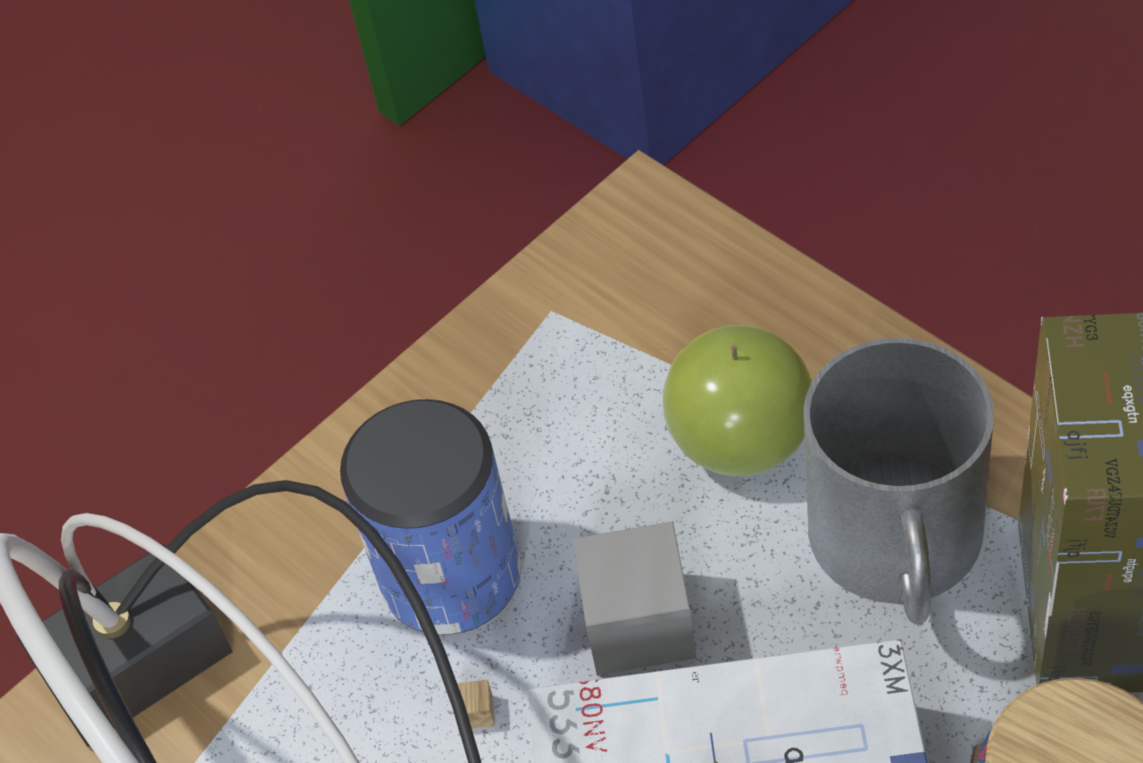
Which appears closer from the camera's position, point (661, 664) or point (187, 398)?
point (661, 664)

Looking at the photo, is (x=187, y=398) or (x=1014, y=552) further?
(x=187, y=398)

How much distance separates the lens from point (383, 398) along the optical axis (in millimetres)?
1149

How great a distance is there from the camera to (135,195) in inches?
87.95

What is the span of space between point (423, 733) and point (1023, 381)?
1077 millimetres

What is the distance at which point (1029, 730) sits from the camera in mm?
852

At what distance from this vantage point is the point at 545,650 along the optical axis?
1.04 metres

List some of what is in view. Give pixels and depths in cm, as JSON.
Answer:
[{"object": "can", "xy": [434, 512], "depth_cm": 96.7}, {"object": "cube", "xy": [634, 598], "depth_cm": 99.6}]

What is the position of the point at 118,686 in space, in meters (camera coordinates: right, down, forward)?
(-0.223, 0.150, 1.020)

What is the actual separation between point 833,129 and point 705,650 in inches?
48.45

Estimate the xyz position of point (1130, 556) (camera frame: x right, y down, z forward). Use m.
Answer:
(0.241, 0.075, 0.893)

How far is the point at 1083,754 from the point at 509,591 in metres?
0.32

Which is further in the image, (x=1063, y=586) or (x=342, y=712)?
(x=342, y=712)

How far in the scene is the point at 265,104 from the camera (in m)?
2.29

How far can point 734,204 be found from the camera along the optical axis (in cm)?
213.1

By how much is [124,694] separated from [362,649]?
12.0 cm

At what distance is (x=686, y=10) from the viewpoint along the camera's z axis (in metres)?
2.04

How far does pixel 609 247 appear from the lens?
1.20m
